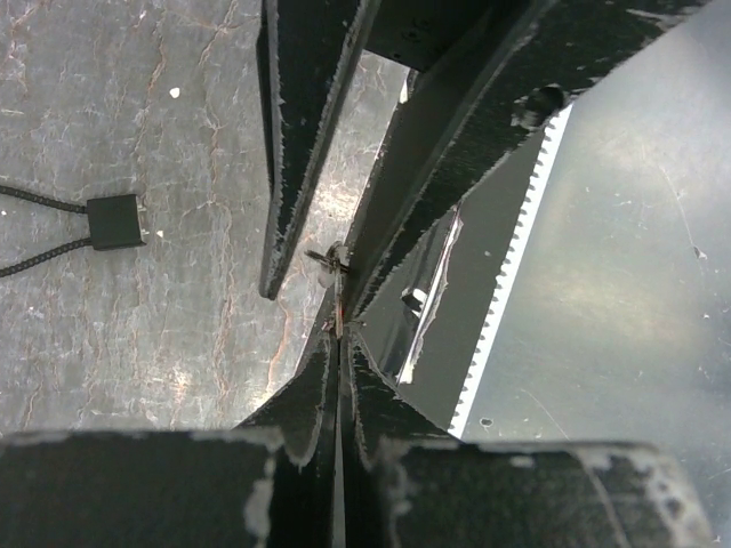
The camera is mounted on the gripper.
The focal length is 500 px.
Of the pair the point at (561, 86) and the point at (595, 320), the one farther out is the point at (595, 320).
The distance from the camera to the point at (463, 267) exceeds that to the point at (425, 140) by 284 mm.
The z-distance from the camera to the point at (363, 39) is 91 mm.
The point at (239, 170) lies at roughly 349 mm from the camera.
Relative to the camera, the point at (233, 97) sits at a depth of 347 mm.
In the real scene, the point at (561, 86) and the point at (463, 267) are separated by 308 mm, point to point.
